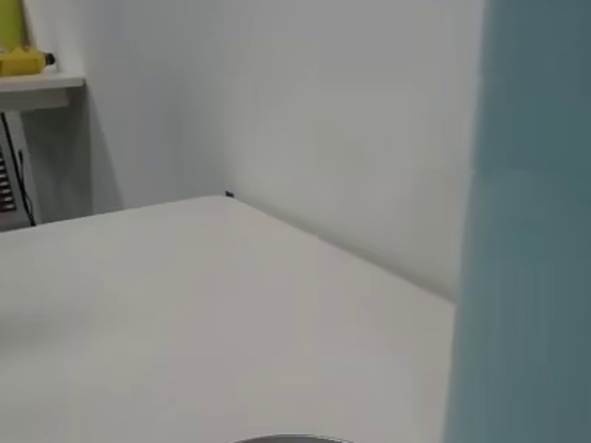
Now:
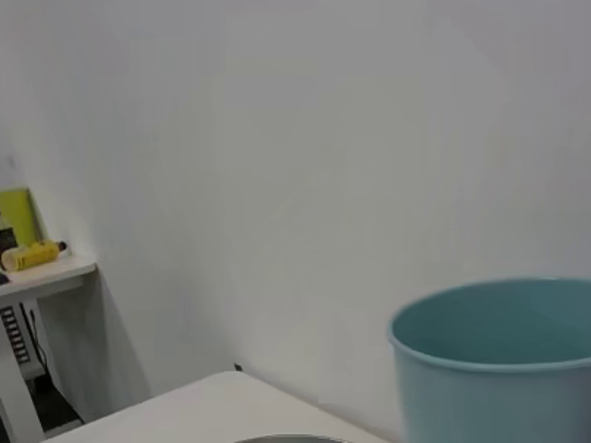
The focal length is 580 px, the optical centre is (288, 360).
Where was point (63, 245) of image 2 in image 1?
[51, 58]
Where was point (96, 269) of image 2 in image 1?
[83, 84]
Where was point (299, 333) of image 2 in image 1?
[311, 139]
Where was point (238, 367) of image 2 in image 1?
[229, 194]
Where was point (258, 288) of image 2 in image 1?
[267, 79]
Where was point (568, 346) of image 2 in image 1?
out of view
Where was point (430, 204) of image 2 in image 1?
out of view
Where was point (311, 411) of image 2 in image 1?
[311, 241]
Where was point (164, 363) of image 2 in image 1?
[148, 199]
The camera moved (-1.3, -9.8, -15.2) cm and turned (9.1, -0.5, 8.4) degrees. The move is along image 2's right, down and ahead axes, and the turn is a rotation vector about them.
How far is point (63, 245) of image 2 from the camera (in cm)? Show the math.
Same point in image 1: (51, 58)
Lens distortion: too large to triangulate
Estimated depth: about 178.4 cm
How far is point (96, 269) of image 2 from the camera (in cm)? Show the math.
Same point in image 1: (83, 84)
Lens distortion: small
Corrected for the turn = (83, 84) rotated by (-9.1, 0.5, -8.4) degrees = (70, 220)
Parallax in y = 220 - 269 = -49 px
Pixels from centre = 220 - 360 = -140 px
Depth = (focal length * move down - pixels from centre * move ahead) / parallax = (580 * (-9.8) - (-140) * (-15.2)) / (-49) = (-5684 - 2128) / (-49) = -7812 / (-49) = 159.4 cm
